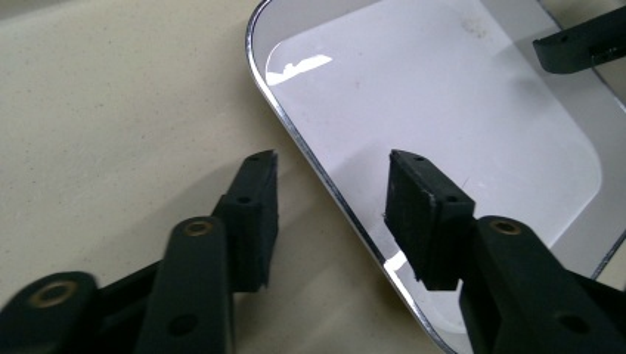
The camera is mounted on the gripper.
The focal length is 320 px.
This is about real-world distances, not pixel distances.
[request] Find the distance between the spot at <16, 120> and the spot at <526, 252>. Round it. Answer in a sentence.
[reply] The straight-line distance between the spot at <16, 120> and the spot at <526, 252> is 5 inches.
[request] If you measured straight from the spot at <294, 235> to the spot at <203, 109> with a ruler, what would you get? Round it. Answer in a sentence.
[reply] From the spot at <294, 235> to the spot at <203, 109> it is 2 inches.
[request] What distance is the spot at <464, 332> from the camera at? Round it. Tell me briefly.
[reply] The camera depth at the spot at <464, 332> is 4 inches.
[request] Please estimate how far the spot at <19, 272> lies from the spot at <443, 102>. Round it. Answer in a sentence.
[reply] A straight line from the spot at <19, 272> to the spot at <443, 102> would be 6 inches long.
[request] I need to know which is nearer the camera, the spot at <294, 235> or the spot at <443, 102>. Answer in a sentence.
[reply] Comparing how far the spot at <294, 235> and the spot at <443, 102> are from the camera, the nearer is the spot at <294, 235>.
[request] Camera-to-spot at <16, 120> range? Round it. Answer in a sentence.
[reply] From where the picture was taken, the spot at <16, 120> is about 4 inches away.
